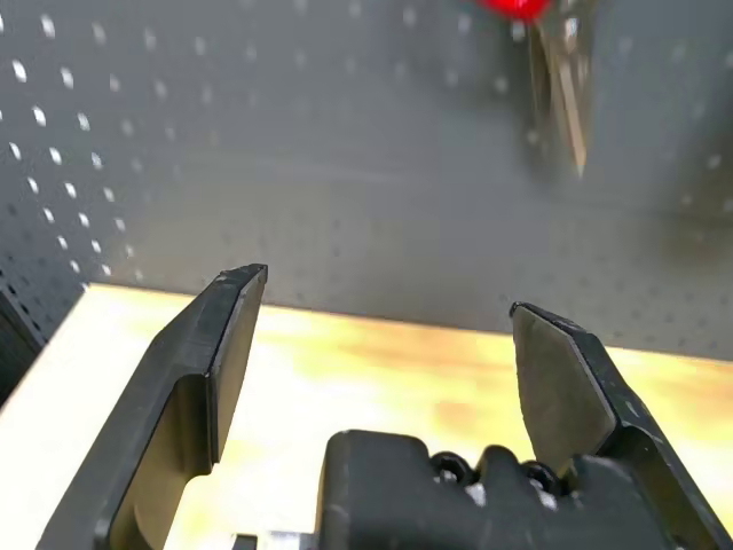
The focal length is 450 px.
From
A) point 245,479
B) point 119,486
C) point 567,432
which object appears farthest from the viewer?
point 245,479

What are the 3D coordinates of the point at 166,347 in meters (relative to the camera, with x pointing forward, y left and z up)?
(0.082, 0.035, -0.013)

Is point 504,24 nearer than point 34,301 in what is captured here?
Yes

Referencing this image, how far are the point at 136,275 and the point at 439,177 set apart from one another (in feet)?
0.701

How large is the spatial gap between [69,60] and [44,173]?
0.077 meters

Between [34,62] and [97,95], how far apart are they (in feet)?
0.089

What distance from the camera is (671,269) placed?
11.11 inches

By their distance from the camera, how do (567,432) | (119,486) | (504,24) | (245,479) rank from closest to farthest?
(119,486) → (567,432) → (504,24) → (245,479)

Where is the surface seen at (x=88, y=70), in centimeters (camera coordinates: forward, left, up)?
(21.0, 12.6, 9.7)

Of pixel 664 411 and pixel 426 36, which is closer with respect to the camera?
pixel 426 36

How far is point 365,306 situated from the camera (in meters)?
0.323

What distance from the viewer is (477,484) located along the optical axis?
0.207 feet

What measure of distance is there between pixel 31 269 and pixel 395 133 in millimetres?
270

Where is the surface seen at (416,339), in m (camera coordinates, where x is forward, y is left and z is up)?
(0.325, -0.039, -0.044)

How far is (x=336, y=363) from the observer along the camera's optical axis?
312 mm

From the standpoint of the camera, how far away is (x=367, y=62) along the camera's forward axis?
0.655 ft

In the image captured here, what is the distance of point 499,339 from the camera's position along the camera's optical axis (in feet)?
1.065

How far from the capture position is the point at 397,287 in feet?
1.004

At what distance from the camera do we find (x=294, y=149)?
0.767ft

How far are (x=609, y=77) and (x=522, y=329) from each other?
0.147 meters

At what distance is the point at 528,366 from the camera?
113mm

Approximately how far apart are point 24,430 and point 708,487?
0.406 metres

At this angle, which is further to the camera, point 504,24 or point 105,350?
point 105,350
